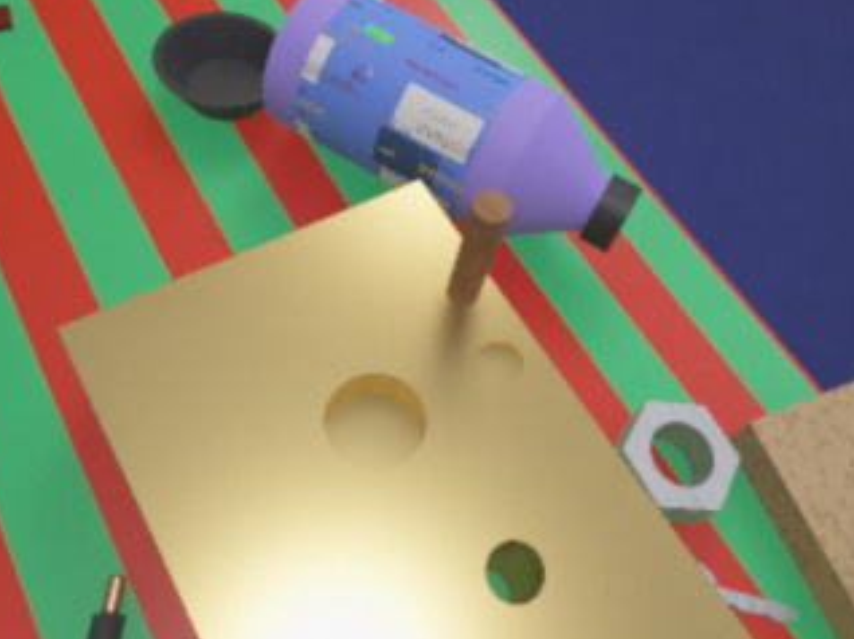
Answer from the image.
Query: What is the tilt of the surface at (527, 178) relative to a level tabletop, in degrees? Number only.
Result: 56
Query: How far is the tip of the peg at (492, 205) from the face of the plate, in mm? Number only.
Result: 50
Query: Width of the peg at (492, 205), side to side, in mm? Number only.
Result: 12
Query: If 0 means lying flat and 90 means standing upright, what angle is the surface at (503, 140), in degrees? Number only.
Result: 33
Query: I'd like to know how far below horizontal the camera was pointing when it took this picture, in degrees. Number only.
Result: 61
